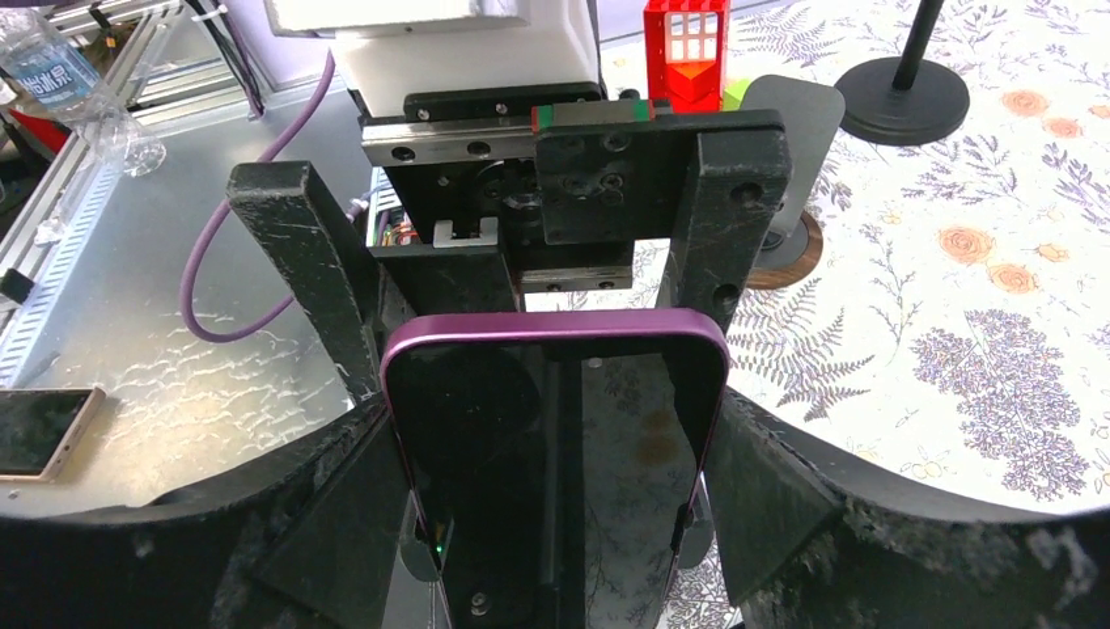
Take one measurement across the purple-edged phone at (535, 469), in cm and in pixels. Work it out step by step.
Real size: about 6.7 cm
Endpoints: (408, 470), (701, 468)
Size in pixels = sqrt((701 - 408)^2 + (470 - 468)^2) = 293 px
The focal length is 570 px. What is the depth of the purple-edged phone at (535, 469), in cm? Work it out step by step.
Depth = focal length * real size / size in pixels = 570 * 6.7 / 293 = 13.0 cm
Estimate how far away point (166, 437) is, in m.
0.450
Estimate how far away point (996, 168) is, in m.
0.455
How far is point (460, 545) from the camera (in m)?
0.142
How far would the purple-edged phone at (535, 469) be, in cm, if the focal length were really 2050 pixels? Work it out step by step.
Depth = focal length * real size / size in pixels = 2050 * 6.7 / 293 = 46.9 cm
